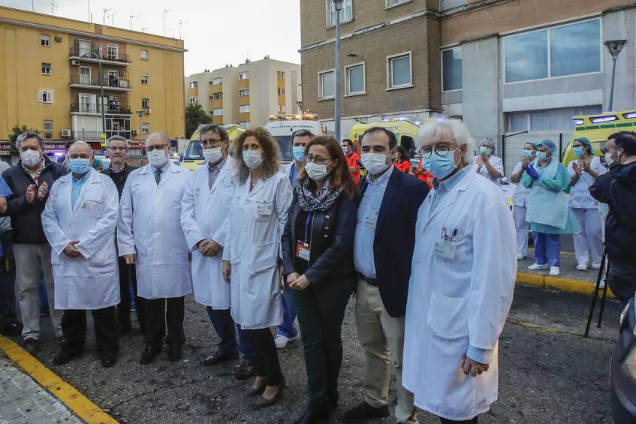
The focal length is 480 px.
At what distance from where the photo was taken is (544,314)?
18.8 feet

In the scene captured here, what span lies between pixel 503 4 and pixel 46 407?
19.6 metres

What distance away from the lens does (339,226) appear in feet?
10.4

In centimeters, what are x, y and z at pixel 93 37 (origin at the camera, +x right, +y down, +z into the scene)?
(-2395, -1863, 4760)

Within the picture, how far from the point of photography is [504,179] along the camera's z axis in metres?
9.07

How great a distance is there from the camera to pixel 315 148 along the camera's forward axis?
325cm

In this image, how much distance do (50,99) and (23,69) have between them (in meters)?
3.66

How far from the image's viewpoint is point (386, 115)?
71.5 feet

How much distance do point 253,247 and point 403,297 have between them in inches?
47.4

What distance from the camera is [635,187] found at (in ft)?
13.6

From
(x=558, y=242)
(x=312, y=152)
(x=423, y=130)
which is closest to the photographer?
(x=423, y=130)

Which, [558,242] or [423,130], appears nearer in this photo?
[423,130]

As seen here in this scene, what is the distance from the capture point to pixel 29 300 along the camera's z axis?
455 centimetres

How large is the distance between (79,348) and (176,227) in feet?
4.72

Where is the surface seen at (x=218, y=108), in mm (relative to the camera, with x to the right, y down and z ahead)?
(-15630, -16146, 72279)

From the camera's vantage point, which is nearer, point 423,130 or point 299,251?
point 423,130

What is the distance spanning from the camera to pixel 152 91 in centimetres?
5281

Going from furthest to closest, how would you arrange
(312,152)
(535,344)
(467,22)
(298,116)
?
(467,22) > (298,116) > (535,344) > (312,152)

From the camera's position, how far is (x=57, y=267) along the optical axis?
4226 mm

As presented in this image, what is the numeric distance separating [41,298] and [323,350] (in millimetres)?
4024

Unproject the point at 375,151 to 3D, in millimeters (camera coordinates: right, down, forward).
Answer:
(356, -390, 3091)

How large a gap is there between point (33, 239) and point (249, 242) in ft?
8.03
